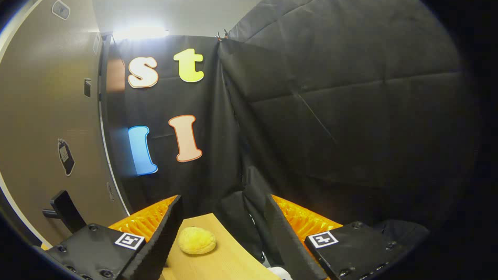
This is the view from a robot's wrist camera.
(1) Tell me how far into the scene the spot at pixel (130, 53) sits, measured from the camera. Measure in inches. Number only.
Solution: 25.1
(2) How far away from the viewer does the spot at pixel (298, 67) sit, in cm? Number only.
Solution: 53.5
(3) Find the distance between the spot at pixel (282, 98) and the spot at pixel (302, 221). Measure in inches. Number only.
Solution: 23.7
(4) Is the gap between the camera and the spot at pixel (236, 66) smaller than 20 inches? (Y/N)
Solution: N
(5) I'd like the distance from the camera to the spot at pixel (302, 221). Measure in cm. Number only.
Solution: 10.1
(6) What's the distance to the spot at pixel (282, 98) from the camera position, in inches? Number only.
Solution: 25.2
